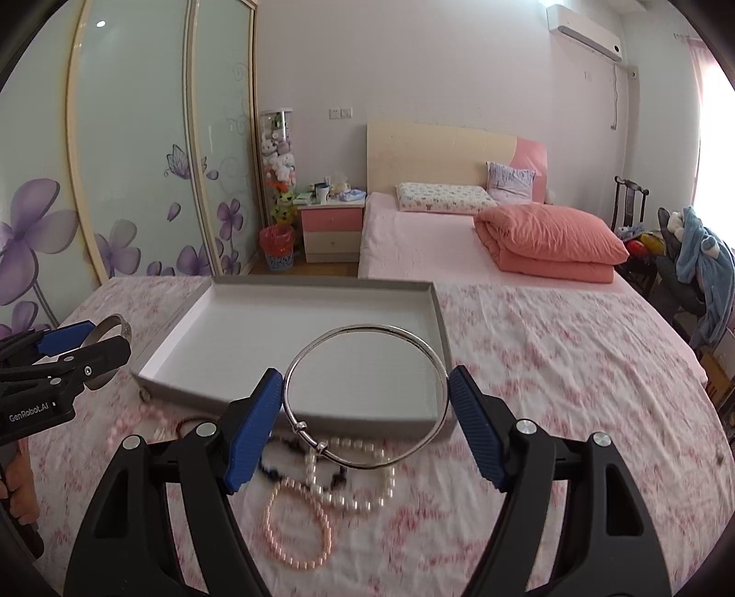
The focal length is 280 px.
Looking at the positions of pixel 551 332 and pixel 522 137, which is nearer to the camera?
pixel 551 332

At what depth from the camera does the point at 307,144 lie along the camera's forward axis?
1.945 m

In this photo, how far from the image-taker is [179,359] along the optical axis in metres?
0.280

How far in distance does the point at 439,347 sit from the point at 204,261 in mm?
1579

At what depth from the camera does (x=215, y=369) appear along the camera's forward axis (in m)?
0.273

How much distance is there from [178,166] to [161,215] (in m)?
0.290

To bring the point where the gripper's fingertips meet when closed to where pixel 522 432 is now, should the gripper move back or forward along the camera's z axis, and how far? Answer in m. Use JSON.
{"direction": "back", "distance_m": 0.064}

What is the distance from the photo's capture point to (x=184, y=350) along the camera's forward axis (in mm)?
294

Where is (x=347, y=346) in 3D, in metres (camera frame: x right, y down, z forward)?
(-0.021, 0.053, 0.309)

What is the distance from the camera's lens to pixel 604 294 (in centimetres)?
40.1

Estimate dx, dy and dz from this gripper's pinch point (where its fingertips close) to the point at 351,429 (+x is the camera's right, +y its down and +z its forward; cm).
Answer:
(-1.3, 6.6, 7.5)

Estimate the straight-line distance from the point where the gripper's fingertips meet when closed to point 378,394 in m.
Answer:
0.135

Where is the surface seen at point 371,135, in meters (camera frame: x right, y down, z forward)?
(0.033, -1.195, 1.846)

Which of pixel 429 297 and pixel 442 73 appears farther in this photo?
pixel 442 73

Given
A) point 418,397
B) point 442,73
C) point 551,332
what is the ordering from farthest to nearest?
point 442,73, point 551,332, point 418,397

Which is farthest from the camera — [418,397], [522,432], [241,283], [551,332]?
[241,283]

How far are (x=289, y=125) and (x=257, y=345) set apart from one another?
6.824 ft

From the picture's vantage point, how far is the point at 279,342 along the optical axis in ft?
1.027

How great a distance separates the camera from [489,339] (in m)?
0.318

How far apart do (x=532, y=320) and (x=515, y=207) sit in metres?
1.070

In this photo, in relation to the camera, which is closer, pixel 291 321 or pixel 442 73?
pixel 291 321

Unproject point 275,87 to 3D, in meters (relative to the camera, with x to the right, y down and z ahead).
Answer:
(-0.712, -1.644, 1.671)

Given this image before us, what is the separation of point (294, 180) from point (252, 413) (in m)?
2.169

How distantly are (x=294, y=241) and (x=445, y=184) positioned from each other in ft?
4.085

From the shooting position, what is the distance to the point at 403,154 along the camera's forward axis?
1.908 meters

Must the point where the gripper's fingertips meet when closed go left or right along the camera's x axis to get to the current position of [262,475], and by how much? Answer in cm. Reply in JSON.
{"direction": "left", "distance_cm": 8.3}

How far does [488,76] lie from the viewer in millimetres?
1543
